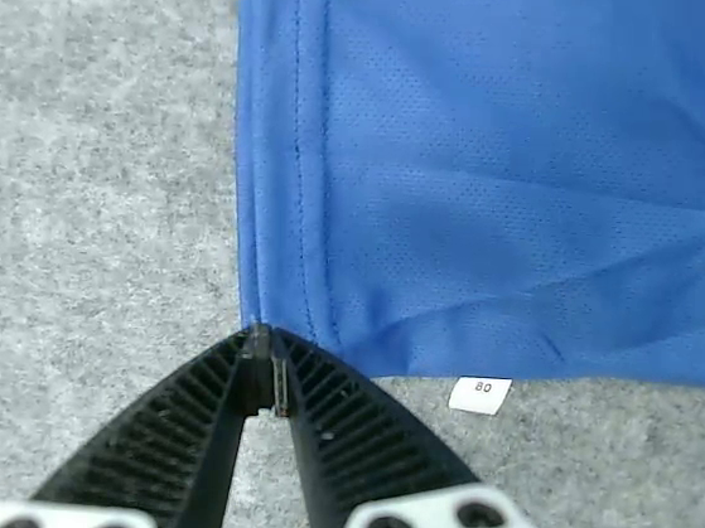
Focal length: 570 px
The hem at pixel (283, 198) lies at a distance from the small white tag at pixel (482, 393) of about 81 mm.
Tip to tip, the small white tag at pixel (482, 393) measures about 15 mm.
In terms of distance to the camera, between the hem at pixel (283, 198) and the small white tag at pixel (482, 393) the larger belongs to the small white tag.
